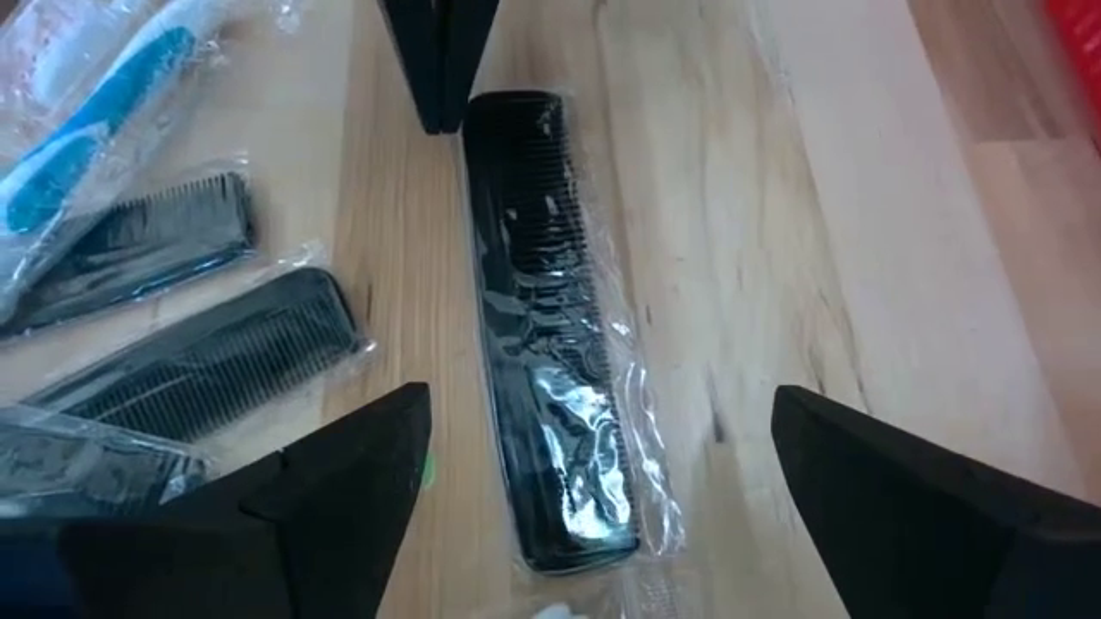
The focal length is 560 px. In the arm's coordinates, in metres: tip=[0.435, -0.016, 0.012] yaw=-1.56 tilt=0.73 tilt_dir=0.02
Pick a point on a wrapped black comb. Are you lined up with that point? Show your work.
Wrapped black comb: pixel (551, 327)
Spot straight below the gripper: (597, 426)
Gap right in the image ≈ -0.011 m
Gap up in the image ≈ 0.024 m
Image right, in the arm's axes = (cos(yaw), sin(yaw)) = (cos(-1.56), sin(-1.56)) = (0.011, -1.000)
Image up, in the arm's axes = (-sin(yaw), cos(yaw)) = (1.000, 0.011)
Move = gap right × image right + gap up × image up = -0.011 × (0.011, -1.000) + 0.024 × (1.000, 0.011) = (0.024, 0.011) m
Target = tip + move = (0.435, -0.016) + (0.024, 0.011) = (0.459, -0.005) m
Distance to move = √(0.024² + 0.011²) = 0.026 m
Lined up (within 0.02 m)? 0.026 ≥ 0.02, so no
